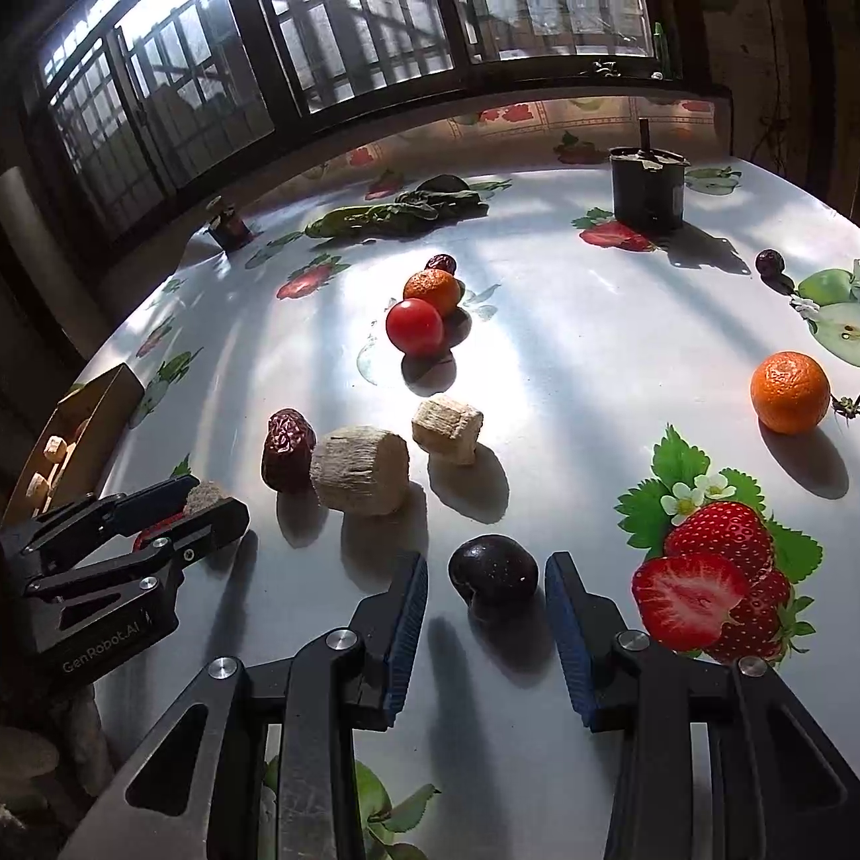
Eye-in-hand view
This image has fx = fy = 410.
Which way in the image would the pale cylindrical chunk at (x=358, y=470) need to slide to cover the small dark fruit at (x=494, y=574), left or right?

right

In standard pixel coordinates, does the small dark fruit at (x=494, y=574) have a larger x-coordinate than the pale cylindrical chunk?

yes

